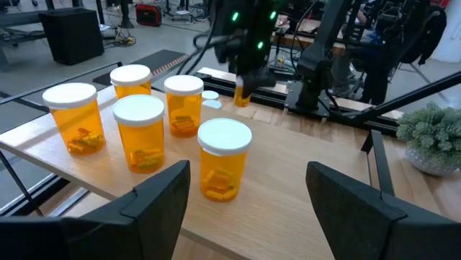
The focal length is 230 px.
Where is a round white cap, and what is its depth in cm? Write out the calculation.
Position in the image: (138, 110)
Edge pixels: (113, 110), (163, 110)
Apparent size = 163 - 113 = 50 px
Real size ~ 4.3 cm
Distance from the camera = focal length * real size / apparent size = 230 * 4.3 / 50 = 19.8 cm
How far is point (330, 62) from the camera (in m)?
0.563
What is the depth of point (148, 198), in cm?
6.8
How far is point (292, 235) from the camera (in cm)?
19.7
